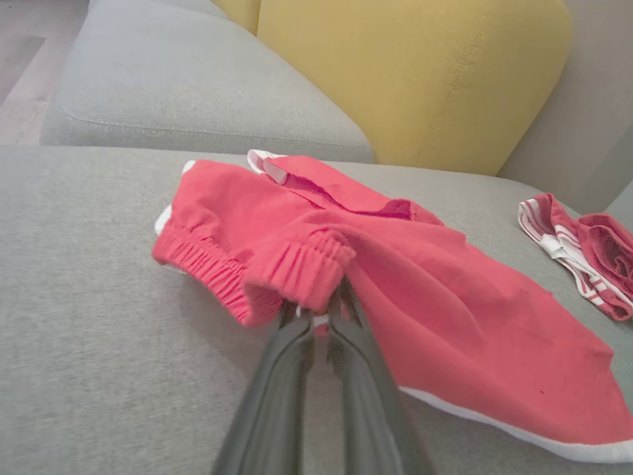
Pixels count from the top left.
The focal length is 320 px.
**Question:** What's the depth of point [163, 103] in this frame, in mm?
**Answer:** 490 millimetres

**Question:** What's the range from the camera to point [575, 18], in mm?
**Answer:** 656 millimetres

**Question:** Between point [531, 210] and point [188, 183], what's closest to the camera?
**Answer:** point [188, 183]

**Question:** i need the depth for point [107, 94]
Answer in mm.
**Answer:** 469 millimetres

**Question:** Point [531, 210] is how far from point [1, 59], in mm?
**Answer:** 1990 millimetres

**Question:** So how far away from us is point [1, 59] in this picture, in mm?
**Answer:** 1329 millimetres

